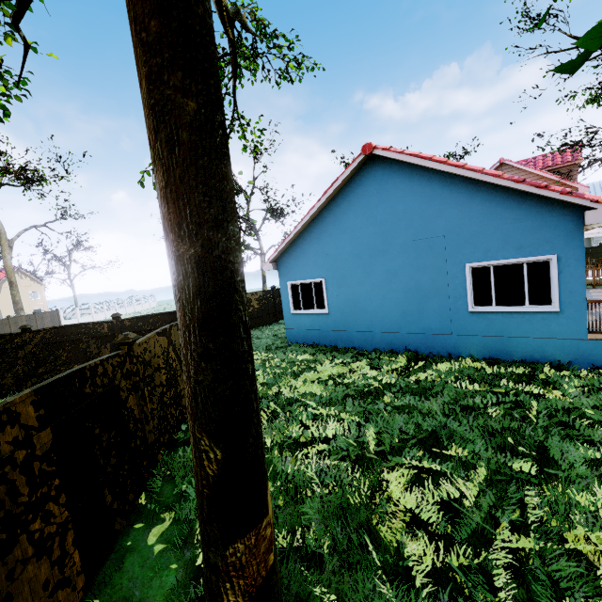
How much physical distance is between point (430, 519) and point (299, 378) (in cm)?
552

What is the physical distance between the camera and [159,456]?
5.53 meters

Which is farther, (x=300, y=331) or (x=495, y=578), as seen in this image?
(x=300, y=331)

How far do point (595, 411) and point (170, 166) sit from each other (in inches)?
297

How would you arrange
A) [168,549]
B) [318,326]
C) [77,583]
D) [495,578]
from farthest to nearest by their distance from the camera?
[318,326]
[168,549]
[77,583]
[495,578]

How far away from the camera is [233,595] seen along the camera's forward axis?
6.64 ft

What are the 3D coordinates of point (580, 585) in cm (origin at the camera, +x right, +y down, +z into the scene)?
(273, 278, 294)

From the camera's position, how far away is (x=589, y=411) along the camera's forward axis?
5.47 m

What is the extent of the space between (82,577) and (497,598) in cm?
432

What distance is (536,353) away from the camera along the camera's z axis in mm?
7918

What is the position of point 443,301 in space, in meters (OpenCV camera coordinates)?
(4.36, 0.01, 9.20)

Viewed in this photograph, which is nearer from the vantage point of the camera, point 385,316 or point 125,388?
point 125,388

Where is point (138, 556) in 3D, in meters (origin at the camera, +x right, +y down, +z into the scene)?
(-1.99, 3.13, 3.69)

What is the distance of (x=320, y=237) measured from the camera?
11742mm

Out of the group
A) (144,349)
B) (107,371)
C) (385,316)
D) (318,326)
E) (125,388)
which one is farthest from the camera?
(318,326)

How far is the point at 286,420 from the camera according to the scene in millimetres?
6320

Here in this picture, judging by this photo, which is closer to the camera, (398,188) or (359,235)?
(398,188)

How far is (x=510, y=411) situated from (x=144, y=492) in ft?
21.2

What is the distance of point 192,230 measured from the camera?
1.64m

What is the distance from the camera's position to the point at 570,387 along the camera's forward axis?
6402mm

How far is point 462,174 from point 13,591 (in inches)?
416

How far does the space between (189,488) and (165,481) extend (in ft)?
1.86

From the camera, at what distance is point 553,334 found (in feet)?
25.1
